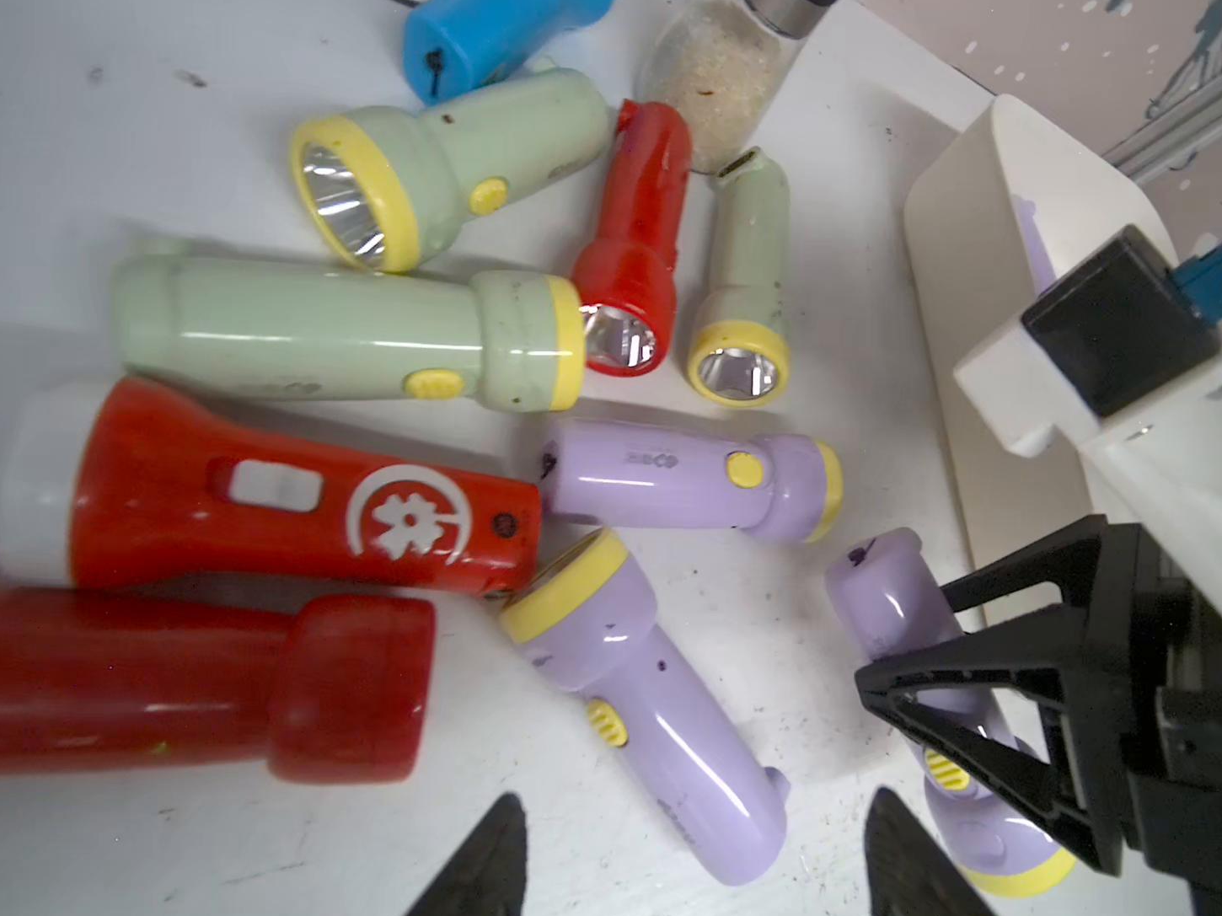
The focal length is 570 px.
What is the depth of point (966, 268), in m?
0.346
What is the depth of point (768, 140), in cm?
34.7
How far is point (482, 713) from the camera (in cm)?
18.8
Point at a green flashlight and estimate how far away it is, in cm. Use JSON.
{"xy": [396, 174], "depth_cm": 17.3}
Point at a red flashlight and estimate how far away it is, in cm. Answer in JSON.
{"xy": [626, 265], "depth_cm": 21.4}
